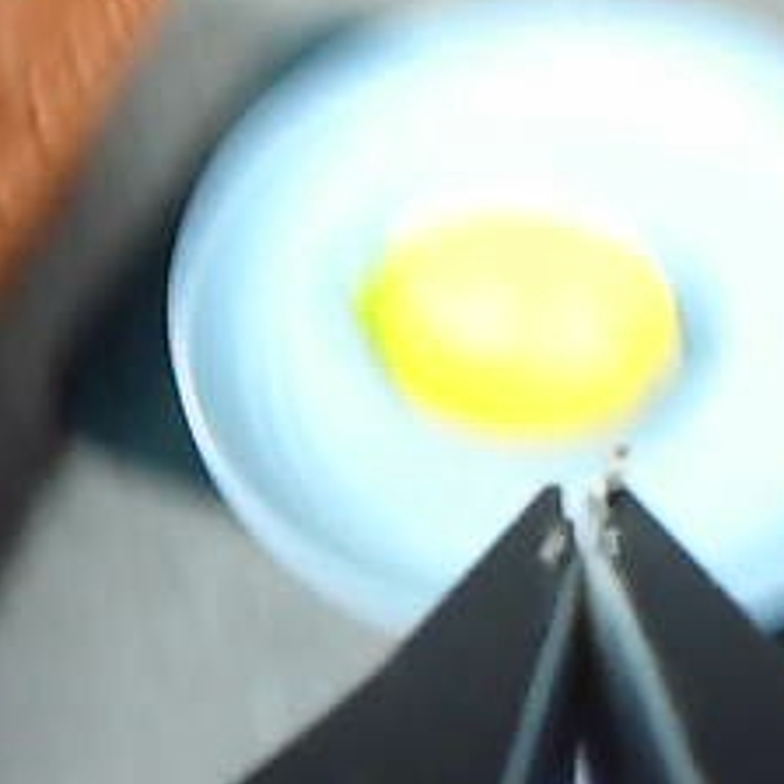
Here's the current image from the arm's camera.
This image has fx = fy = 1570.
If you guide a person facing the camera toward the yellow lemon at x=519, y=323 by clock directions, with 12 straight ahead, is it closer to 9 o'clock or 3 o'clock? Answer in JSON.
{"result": "9 o'clock"}
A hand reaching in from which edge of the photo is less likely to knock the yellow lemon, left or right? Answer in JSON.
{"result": "left"}
